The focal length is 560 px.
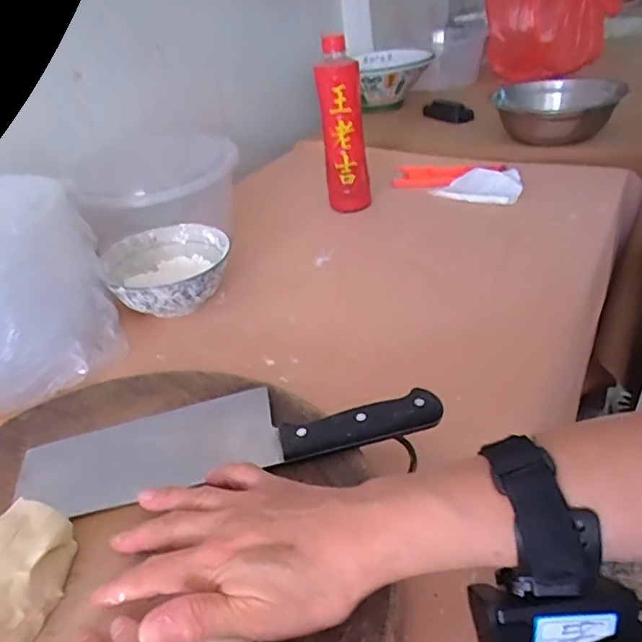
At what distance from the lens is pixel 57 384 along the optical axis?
526 mm

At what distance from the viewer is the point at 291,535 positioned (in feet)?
0.90

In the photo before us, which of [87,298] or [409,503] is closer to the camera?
[409,503]

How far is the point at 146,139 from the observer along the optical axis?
895 mm

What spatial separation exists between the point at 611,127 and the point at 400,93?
0.49m

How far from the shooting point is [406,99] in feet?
3.98

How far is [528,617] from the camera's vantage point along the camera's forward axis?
26.5 cm

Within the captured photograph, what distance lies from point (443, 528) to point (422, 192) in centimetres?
66.0

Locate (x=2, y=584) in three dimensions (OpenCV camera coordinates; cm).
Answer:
(-15.9, 13.2, 28.2)

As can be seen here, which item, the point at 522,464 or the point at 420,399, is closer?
the point at 522,464

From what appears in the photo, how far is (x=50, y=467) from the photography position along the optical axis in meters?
0.40

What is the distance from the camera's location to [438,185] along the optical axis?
85.5cm

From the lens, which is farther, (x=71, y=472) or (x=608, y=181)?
(x=608, y=181)

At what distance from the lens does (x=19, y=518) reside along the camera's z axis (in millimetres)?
321

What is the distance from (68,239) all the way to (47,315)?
0.282ft

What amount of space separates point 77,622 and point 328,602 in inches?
5.59

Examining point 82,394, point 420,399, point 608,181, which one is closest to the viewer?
point 420,399

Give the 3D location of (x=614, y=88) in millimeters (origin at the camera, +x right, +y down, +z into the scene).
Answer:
(461, -365, 883)

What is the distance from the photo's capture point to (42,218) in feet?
1.75

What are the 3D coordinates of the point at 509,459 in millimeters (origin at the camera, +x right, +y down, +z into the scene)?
(89, 65, 266)

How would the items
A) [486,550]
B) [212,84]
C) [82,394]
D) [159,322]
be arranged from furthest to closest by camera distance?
[212,84] → [159,322] → [82,394] → [486,550]

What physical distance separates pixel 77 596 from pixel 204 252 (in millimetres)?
434

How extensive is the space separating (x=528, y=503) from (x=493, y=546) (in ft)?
0.09
